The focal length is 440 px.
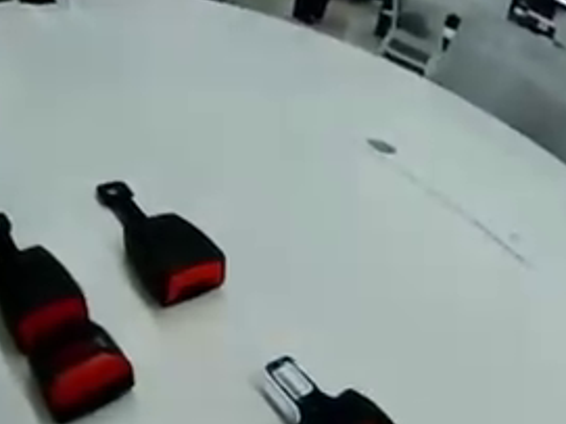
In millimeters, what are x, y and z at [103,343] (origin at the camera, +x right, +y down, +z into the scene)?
(-95, 69, 214)

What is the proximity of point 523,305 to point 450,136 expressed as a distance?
0.42 metres

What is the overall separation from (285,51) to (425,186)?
1.873ft

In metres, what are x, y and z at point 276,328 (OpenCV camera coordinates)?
(-0.003, 0.078, 0.290)

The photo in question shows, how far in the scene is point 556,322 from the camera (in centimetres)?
38.4

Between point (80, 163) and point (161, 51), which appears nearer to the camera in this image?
point (80, 163)

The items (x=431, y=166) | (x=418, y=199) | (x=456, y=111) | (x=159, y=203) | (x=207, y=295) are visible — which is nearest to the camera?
(x=207, y=295)

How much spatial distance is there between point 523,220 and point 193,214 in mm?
446

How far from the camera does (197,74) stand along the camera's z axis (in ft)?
2.32

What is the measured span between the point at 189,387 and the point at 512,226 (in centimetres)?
46.5

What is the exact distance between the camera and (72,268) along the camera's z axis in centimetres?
29.2

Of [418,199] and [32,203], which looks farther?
[418,199]

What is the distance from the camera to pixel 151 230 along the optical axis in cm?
30.3

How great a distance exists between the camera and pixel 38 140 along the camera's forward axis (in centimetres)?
43.8

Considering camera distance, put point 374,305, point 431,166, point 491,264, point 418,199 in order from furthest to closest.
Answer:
point 431,166 > point 418,199 > point 491,264 > point 374,305

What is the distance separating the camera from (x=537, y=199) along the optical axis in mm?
635

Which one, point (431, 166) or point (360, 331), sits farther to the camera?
point (431, 166)

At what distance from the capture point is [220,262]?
293 mm

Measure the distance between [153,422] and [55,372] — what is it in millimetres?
61

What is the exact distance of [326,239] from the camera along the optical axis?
389mm

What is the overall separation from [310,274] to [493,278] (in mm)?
205

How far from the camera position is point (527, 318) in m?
0.37

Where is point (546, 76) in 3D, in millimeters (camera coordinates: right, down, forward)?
(698, -388, 981)
